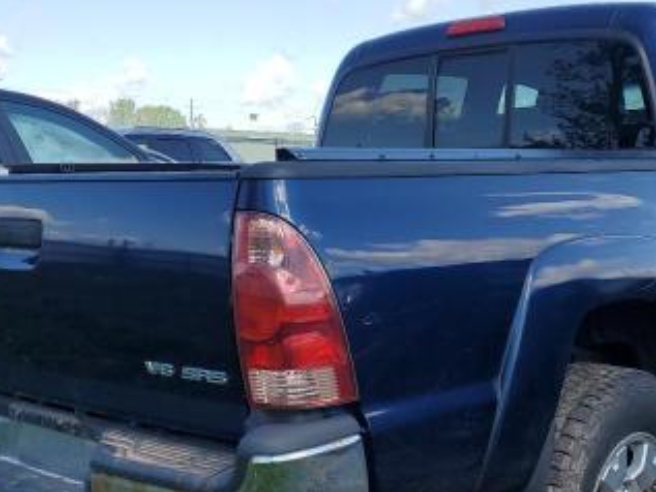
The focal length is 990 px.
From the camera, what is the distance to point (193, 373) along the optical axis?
216 centimetres

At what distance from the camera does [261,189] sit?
2.01 metres

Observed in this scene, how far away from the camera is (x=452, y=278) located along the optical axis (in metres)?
2.22

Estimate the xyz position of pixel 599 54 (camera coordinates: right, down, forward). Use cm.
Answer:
(96, -67, 346)

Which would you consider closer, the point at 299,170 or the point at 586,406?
the point at 299,170

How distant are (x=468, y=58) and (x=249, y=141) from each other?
28.6 metres

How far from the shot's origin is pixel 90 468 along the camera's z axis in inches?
88.9

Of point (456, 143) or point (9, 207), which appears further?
point (456, 143)

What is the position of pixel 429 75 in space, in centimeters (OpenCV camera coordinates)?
(41, -69, 401)

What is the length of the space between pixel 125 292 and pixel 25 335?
459 mm

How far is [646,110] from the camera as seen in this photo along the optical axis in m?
3.34

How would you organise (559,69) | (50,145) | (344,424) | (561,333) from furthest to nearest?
(50,145)
(559,69)
(561,333)
(344,424)

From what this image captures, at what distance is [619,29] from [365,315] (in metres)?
1.86

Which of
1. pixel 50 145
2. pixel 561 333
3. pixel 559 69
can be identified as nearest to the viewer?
pixel 561 333

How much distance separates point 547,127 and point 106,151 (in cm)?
265

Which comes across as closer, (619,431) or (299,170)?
(299,170)

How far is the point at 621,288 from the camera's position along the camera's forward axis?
263 cm

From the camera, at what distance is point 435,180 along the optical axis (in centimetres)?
229

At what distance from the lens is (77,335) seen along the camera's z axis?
7.99ft

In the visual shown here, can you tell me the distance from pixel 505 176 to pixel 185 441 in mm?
1005

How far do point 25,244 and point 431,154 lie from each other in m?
1.07

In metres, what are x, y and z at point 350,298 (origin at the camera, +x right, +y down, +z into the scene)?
(0.05, 0.11, 2.03)

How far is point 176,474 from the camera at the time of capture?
2090mm
